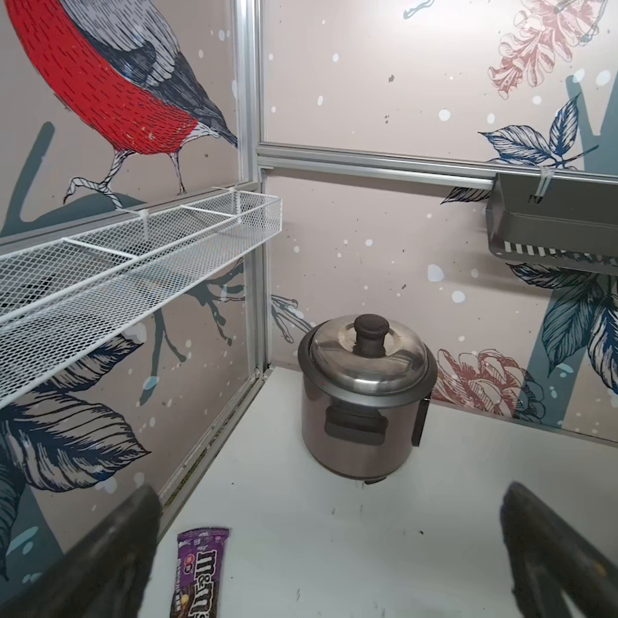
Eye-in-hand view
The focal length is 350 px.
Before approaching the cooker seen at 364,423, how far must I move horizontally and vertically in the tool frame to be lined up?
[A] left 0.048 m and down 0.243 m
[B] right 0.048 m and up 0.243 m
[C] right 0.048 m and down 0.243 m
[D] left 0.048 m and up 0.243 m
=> C
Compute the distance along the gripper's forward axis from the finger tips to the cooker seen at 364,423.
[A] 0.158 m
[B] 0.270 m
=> B
